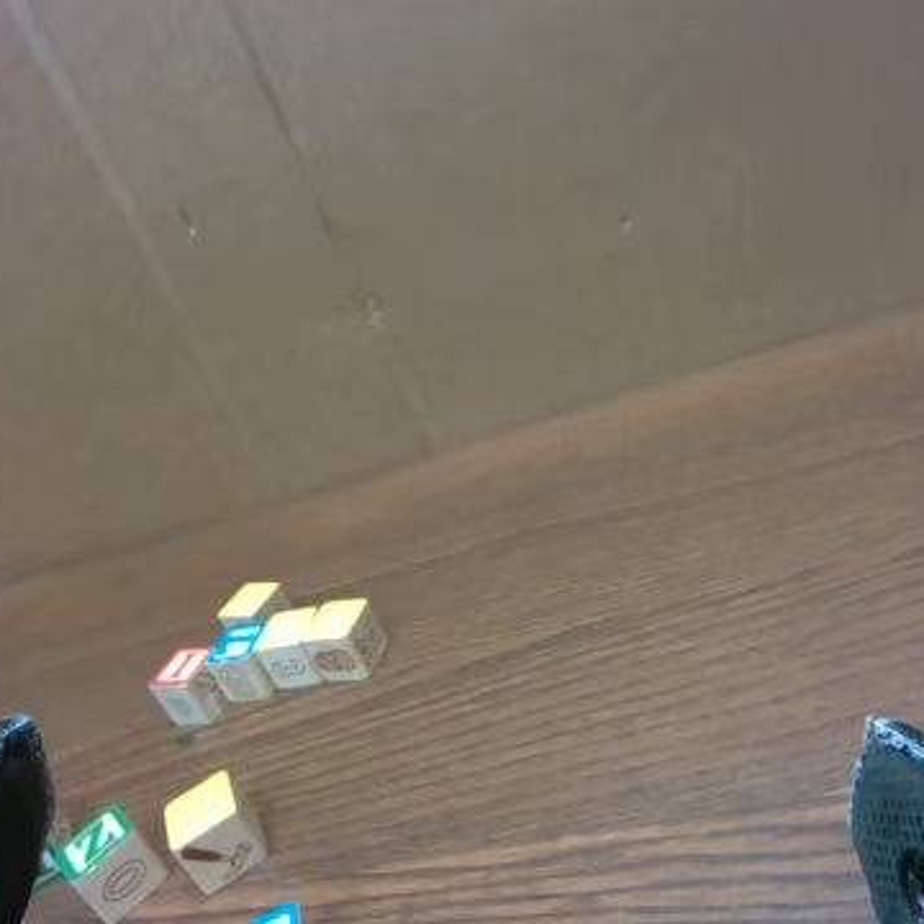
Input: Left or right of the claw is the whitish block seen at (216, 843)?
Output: left
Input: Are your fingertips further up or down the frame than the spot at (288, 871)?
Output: up
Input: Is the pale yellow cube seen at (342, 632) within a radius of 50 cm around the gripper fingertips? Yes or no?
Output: yes
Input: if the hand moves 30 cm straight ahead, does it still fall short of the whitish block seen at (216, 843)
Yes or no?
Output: no
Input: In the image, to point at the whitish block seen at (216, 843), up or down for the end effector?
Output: down
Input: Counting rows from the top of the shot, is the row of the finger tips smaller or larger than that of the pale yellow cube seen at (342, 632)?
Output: larger
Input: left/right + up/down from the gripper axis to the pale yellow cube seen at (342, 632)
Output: left 5.6 cm and down 18.8 cm
